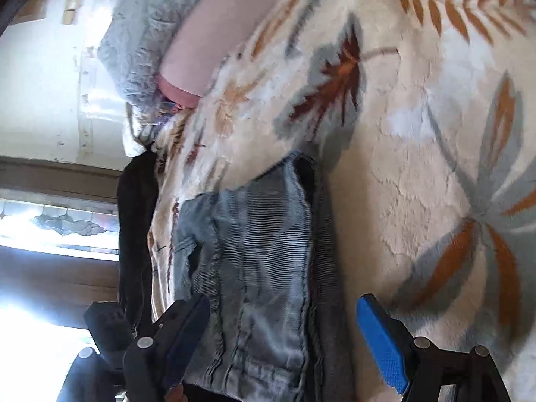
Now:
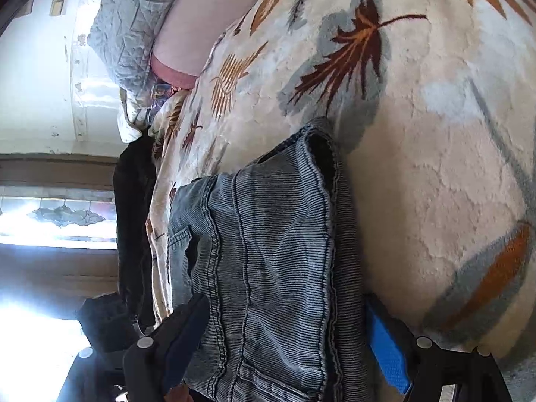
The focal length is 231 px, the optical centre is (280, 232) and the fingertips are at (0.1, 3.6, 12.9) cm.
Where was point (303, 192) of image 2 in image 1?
[289, 204]
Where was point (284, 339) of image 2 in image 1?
[272, 327]
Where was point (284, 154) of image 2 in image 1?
[276, 173]
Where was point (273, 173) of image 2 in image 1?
[266, 189]
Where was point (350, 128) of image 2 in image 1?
[331, 151]
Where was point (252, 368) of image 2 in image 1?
[245, 355]
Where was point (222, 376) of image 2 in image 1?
[218, 366]
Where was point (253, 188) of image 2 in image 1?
[250, 201]
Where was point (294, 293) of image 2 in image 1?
[282, 286]
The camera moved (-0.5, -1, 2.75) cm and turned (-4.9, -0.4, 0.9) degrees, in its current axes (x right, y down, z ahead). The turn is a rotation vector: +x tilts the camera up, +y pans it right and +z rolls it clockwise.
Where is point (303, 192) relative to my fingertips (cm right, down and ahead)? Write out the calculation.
In image 1: (289, 204)
Lens distortion: small
Without the rotation = (289, 204) rotated by (4.9, 0.4, -0.9) degrees = (290, 184)
Disparity in x = 290 - 303 = -13 px
Pixels from centre = 290 - 280 = 10 px
Depth = (focal length · move right - pixels from centre · move ahead) / disparity = (231 · (-0.5) - 10 · 2.75) / (-13) = (-115.5 - 27.5) / (-13) = -143 / (-13) = 11.0 cm
Right of the camera = (x - centre x) · depth / focal length = (303 - 280) · 11.0 / 231 = 1.1 cm
Down from the camera = (y - centre y) · depth / focal length = (192 - 232) · 11.0 / 231 = -1.9 cm
Offset = (right, down, depth) - fingertips = (1.1, -1.9, 11.0) - (0.1, 3.6, 12.9) = (1.0, -5.5, -1.9) cm
If I closed now, would that point be between the fingertips? no
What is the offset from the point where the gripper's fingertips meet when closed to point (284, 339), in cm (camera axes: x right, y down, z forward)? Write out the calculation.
In image 1: (272, 327)
Lens distortion: too large to triangulate
Depth by eye ≈ 11.3 cm
Right of the camera ≈ 0.2 cm
Down from the camera ≈ 5.7 cm
Offset = (right, down, depth) - fingertips = (0.2, 5.7, 11.3) - (0.1, 3.6, 12.9) = (0.1, 2.1, -1.6) cm
If I closed now, would that point be between the fingertips? maybe
